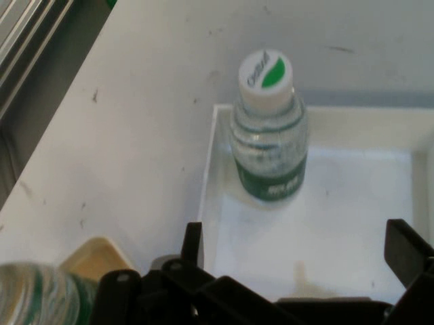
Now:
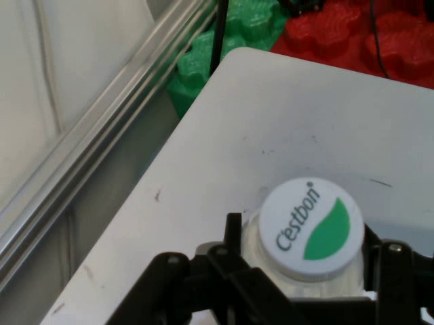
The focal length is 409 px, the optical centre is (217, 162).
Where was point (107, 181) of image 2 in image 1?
[46, 102]
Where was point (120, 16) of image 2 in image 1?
out of view
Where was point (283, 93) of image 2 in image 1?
out of view
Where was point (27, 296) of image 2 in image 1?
out of view
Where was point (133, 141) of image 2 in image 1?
[68, 53]
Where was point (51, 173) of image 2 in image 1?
out of view
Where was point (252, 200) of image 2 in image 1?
[203, 86]
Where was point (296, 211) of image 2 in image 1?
moved
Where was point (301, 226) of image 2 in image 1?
moved
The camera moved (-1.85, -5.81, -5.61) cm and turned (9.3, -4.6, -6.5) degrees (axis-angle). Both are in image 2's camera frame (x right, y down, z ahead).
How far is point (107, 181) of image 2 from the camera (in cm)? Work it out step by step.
Match in image 1: (46, 102)
Lens distortion: small
Without the rotation = (46, 102) rotated by (-9.3, 4.6, 6.5) degrees = (89, 153)
Parallax in y = 153 - 181 = -28 px
Pixels from centre = 153 - 162 = -9 px
Depth = (focal length · move down - pixels from centre · move ahead) / parallax = (409 · (-5.81) - (-9) · (-5.61)) / (-28) = (-2376.29 - 50.49) / (-28) = -2426.78 / (-28) = 86.7 cm
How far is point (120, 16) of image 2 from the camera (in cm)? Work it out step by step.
Match in image 1: out of view, so can't triangulate
Estimated depth ≈ 70.7 cm
